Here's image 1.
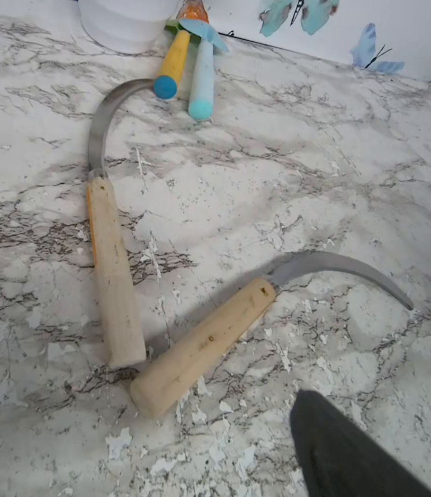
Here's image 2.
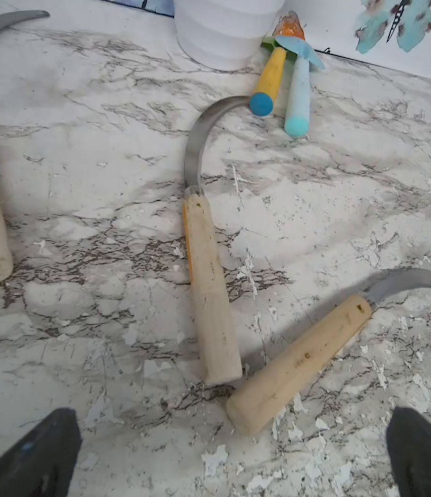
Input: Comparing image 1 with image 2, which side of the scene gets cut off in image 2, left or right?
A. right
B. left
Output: A
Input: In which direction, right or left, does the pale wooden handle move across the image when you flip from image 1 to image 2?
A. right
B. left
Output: A
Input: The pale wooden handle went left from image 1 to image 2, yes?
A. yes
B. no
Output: B
